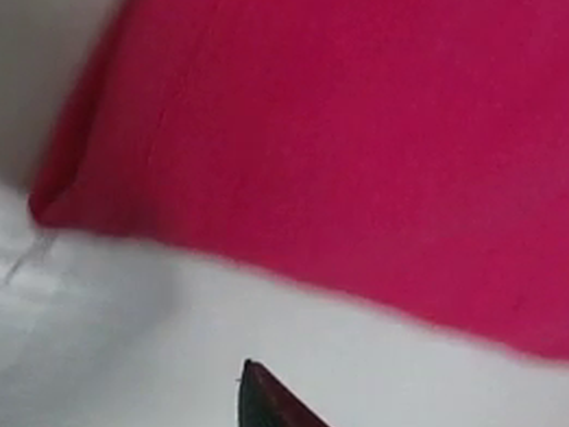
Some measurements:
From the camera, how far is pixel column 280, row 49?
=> 14.8 centimeters
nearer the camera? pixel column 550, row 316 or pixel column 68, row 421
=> pixel column 68, row 421
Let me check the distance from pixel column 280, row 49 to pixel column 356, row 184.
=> 4.3 centimeters
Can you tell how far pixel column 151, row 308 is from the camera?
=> 16.6 centimeters
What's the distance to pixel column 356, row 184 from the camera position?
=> 18.1 centimeters
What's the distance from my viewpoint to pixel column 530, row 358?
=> 29.5 centimeters
